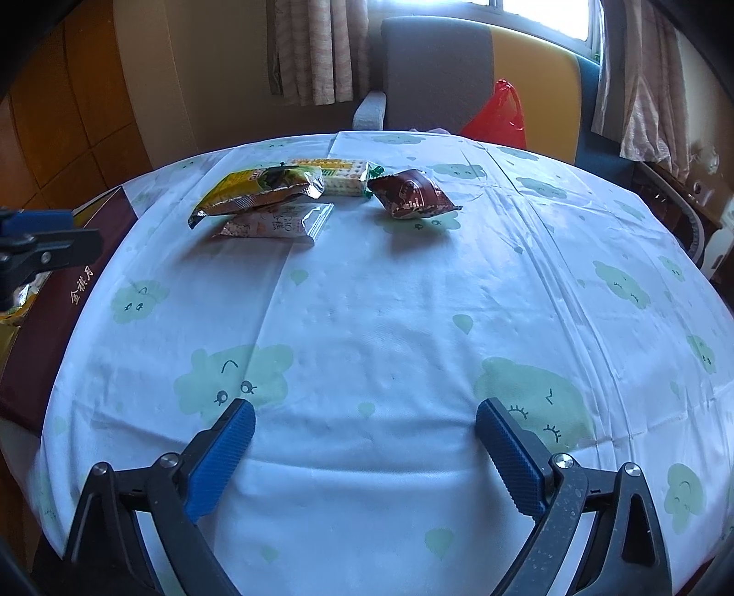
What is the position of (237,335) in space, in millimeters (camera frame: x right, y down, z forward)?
(-70, 9, 145)

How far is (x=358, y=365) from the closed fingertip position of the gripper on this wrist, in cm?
1.6

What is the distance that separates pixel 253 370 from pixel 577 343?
0.181m

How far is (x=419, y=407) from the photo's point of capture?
11.7 cm

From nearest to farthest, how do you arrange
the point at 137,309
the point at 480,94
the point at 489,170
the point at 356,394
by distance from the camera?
the point at 356,394
the point at 137,309
the point at 489,170
the point at 480,94

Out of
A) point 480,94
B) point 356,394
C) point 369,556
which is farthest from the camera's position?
point 480,94

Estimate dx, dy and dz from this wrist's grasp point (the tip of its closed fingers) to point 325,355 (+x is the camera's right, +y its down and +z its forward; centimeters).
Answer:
(-2.0, -2.0, 0.6)

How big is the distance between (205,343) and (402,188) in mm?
170

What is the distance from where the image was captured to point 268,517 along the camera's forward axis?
8.8cm

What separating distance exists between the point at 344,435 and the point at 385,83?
106.4 cm

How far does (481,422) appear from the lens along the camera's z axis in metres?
0.104

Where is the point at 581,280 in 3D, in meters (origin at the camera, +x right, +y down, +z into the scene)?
(0.162, -0.029, 0.164)

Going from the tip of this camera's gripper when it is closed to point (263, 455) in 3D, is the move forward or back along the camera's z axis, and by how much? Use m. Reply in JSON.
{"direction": "back", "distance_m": 0.025}

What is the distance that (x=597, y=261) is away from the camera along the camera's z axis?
0.178 m

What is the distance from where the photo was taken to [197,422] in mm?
112

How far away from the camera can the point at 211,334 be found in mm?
146

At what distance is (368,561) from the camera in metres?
0.077

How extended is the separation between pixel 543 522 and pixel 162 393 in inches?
6.72

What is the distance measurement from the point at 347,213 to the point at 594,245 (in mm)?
228

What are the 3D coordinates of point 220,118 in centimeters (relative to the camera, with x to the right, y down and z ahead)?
(-74.2, -103.8, 103.7)

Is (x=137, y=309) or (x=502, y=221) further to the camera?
(x=502, y=221)

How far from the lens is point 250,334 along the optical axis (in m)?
0.145

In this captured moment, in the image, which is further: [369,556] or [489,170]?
[489,170]

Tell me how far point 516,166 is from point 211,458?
40.9cm

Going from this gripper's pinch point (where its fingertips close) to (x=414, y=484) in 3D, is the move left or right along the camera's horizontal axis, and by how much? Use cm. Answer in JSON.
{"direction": "right", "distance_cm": 1.8}

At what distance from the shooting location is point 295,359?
13.5cm
